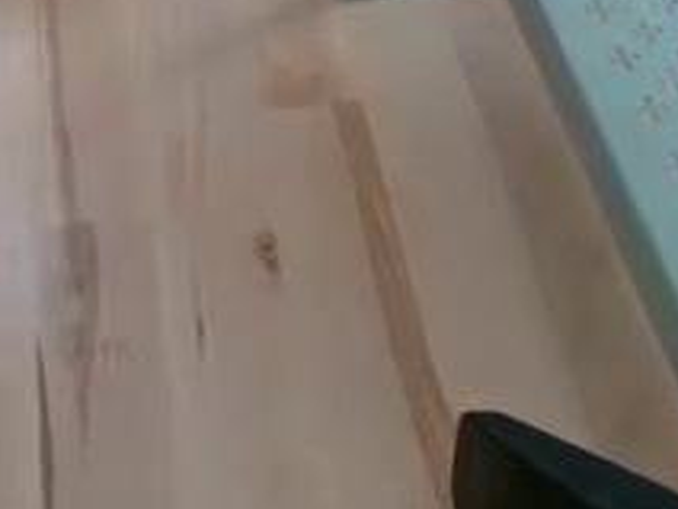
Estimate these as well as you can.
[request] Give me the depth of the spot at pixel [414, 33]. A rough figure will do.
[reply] 45 cm.
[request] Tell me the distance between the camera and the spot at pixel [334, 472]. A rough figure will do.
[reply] 33 cm.
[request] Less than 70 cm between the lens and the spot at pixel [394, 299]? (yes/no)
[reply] Yes.
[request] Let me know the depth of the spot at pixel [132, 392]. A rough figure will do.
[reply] 34 cm.
